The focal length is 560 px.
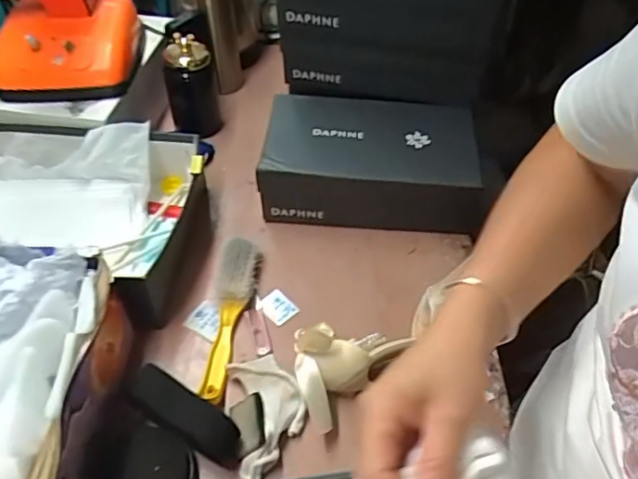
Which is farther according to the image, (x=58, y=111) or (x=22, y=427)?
(x=58, y=111)

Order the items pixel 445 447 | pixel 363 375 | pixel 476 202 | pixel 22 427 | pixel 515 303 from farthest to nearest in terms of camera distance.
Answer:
pixel 476 202, pixel 363 375, pixel 22 427, pixel 515 303, pixel 445 447

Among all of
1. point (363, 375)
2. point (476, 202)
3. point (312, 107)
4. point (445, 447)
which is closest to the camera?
point (445, 447)

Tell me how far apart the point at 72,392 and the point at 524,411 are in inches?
14.90

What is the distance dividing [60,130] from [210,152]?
0.209 m

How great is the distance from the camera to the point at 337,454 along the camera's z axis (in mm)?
598

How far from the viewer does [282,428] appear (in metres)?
0.593

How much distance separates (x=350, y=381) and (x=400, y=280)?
18.1cm

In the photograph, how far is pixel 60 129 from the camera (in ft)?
2.580

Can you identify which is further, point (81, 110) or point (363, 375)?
point (81, 110)

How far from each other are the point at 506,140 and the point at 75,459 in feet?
3.046

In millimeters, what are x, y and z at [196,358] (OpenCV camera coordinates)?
(-143, 140, 662)

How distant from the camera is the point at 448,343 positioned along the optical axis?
0.331 metres

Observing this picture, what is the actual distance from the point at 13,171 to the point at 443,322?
634 mm

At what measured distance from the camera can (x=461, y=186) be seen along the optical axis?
0.722m

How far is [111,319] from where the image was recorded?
1.922 ft

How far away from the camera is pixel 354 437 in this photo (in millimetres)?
604

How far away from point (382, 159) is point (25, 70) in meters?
0.494

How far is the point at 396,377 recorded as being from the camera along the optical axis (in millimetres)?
322

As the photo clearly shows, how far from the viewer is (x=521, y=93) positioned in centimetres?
102.0

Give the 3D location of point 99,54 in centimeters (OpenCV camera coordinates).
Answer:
(-30.6, -25.9, 79.7)

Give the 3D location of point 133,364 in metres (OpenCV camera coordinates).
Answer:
(-0.209, 0.141, 0.642)

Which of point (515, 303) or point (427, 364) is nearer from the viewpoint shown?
point (427, 364)
